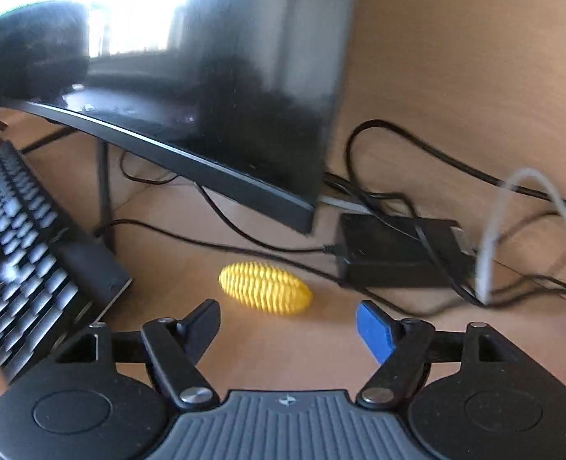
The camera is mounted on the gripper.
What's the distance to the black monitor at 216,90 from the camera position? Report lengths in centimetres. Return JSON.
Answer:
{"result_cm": 12.9}
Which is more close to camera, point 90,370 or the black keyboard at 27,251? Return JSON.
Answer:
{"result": "point 90,370"}
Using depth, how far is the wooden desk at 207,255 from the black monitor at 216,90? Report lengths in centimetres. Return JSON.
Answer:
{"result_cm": 14.3}
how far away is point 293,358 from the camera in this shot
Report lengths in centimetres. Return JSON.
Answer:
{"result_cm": 18.5}
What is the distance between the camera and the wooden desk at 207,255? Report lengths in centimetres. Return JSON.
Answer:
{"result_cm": 24.1}
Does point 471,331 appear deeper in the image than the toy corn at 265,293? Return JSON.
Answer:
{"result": false}
